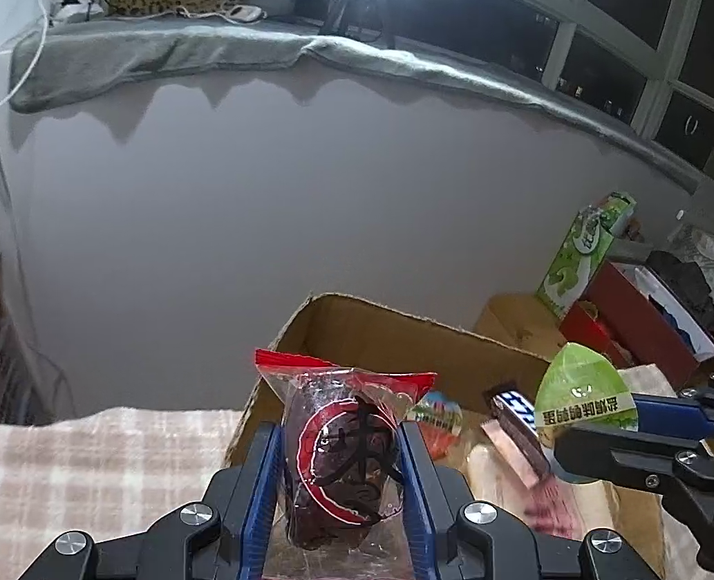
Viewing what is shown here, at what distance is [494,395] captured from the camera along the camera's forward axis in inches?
10.49

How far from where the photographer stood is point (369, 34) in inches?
26.37

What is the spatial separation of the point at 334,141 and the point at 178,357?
1.617 ft

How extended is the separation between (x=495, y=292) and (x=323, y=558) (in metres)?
0.904

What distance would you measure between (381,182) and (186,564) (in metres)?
0.655

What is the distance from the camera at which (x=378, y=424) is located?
0.335 feet

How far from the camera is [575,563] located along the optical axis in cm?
6.2

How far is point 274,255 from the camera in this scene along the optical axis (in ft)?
2.278

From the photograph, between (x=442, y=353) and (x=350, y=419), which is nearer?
(x=350, y=419)

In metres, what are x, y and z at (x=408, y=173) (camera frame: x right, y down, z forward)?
(0.084, -0.190, 0.676)

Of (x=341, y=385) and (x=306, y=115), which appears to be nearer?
(x=341, y=385)

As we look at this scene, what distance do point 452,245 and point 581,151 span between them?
1.128ft

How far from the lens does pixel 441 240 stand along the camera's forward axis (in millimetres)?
787

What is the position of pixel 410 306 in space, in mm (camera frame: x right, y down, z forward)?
(109, 33, 867)

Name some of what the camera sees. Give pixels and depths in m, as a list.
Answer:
- green carton [585,241]: 0.844 m
- cardboard box [347,317]: 0.293 m

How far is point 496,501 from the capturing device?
8.17 inches

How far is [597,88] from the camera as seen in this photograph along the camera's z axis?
1533 mm

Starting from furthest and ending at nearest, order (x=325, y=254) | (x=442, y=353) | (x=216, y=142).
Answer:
(x=325, y=254), (x=216, y=142), (x=442, y=353)
